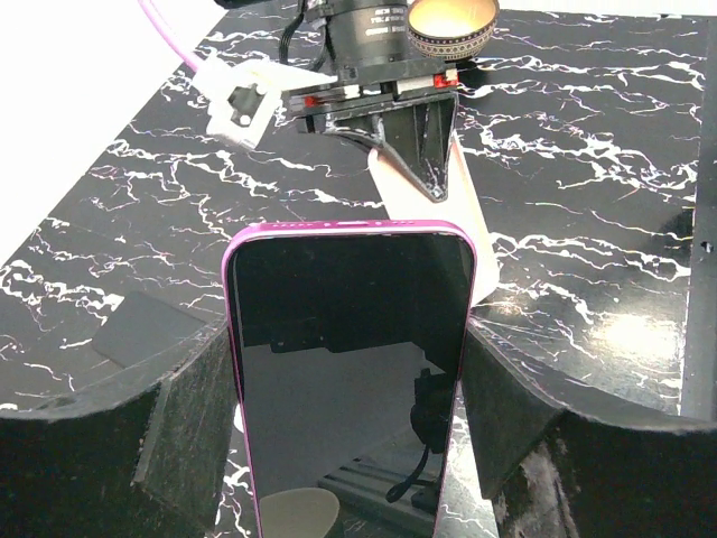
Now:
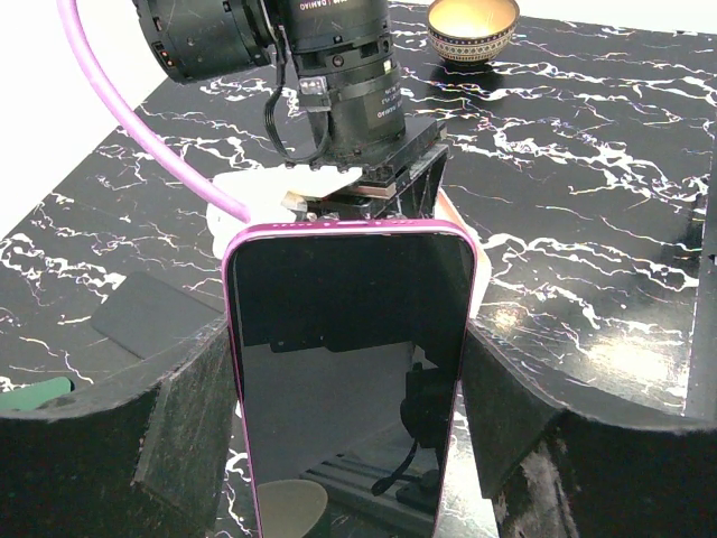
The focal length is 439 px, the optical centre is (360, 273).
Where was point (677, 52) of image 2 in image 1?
[661, 36]
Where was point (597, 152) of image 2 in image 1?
[584, 145]
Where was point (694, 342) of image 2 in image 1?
[688, 332]
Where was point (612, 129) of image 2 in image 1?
[598, 120]
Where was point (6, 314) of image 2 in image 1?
[9, 341]
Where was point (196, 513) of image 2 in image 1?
on the gripper
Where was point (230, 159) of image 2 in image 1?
[220, 173]
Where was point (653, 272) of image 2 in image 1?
[645, 264]
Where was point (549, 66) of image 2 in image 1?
[533, 59]
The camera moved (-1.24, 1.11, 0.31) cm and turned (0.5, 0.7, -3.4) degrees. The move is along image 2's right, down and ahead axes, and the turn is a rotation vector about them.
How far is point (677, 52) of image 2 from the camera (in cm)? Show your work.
In image 1: (661, 36)
Lens distortion: small
Without the rotation = (661, 36) rotated by (-0.5, -0.7, 3.4) degrees = (665, 61)
Shift in x = 665 − 677 = -12 px
Pixels from centre = 665 − 360 = 305 px
Depth = (focal length × move right − pixels from centre × move ahead) ÷ shift = (439 × (-1.24) − 305 × 0.31) ÷ (-12) = (-544.36 − 94.55) ÷ (-12) = -638.91 ÷ (-12) = 53.2 cm
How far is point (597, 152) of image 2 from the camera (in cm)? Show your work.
In image 1: (584, 145)
Lens distortion: small
Without the rotation = (584, 145) rotated by (-0.5, -0.7, 3.4) degrees = (584, 163)
Shift in x = 584 − 597 = -13 px
Pixels from centre = 584 − 360 = 224 px
Depth = (focal length × move right − pixels from centre × move ahead) ÷ shift = (439 × (-1.24) − 224 × 0.31) ÷ (-13) = (-544.36 − 69.44) ÷ (-13) = -613.8 ÷ (-13) = 47.2 cm
